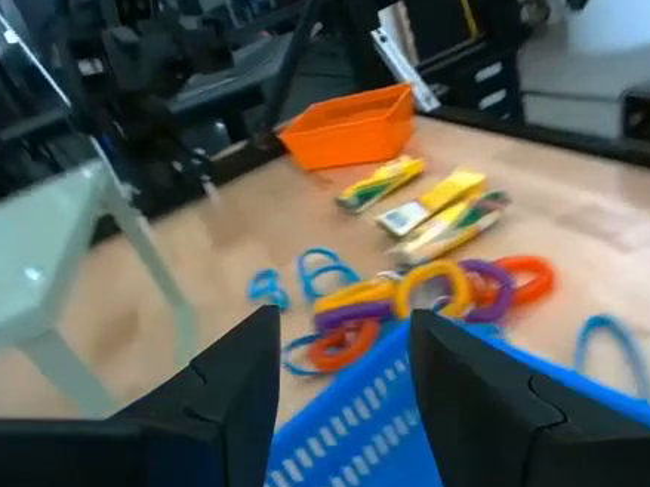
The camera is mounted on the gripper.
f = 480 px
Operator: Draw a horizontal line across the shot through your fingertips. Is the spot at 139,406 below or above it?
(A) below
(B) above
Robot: A
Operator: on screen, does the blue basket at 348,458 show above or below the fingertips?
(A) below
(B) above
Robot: A
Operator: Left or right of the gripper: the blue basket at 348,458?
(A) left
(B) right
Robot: B
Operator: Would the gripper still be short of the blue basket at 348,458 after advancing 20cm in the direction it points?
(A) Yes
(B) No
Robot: B
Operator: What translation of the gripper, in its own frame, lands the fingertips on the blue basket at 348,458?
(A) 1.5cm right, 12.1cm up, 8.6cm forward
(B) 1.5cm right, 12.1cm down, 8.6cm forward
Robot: B
